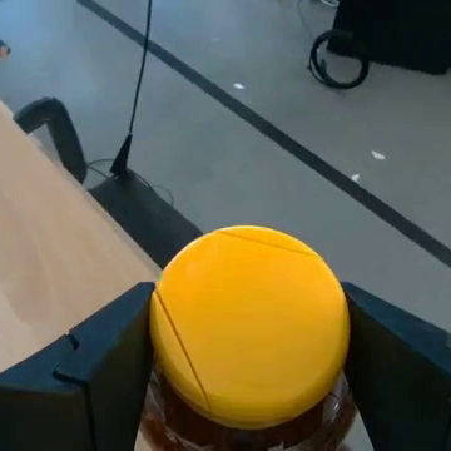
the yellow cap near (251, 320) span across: 4.4 cm
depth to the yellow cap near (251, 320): 8.8 cm
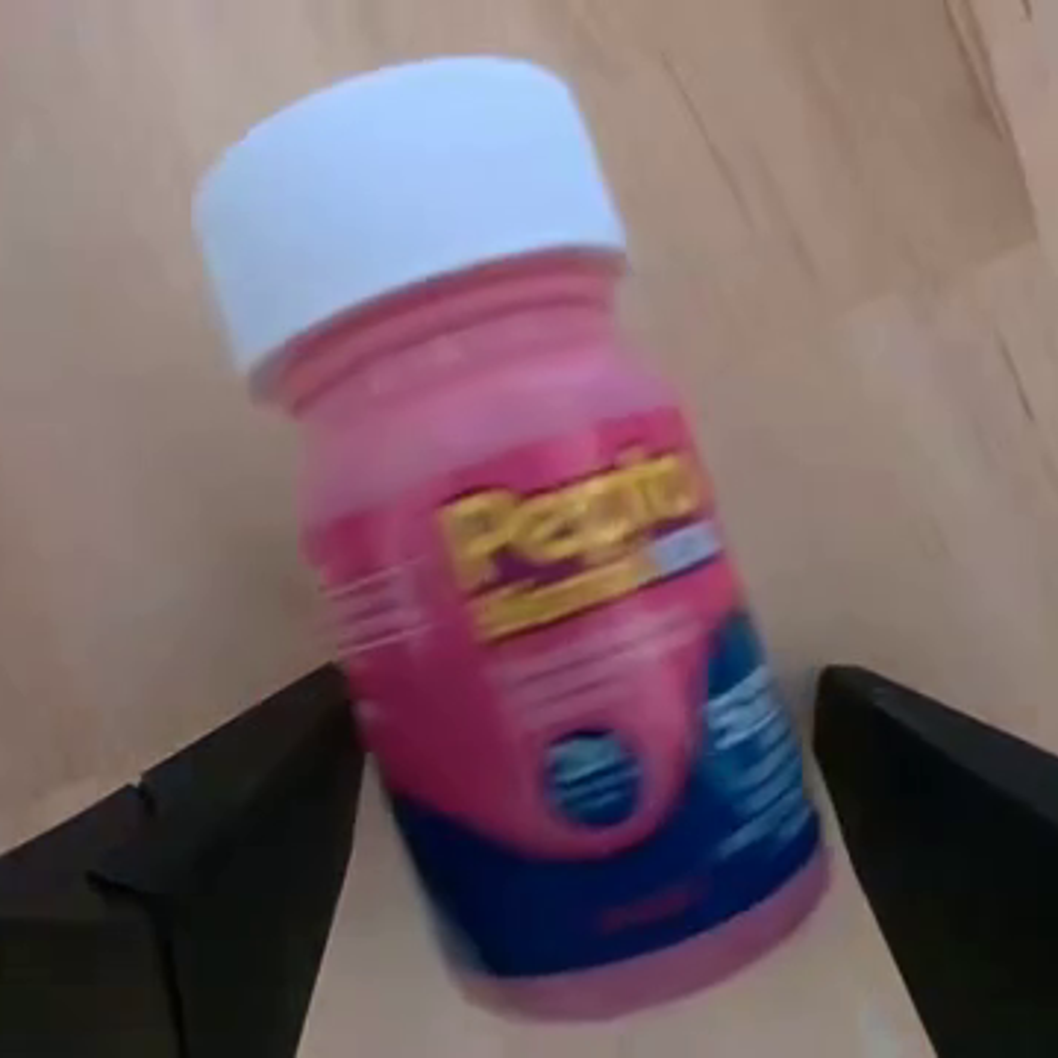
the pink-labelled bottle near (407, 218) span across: 3.3 cm
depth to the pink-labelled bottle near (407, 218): 7.5 cm
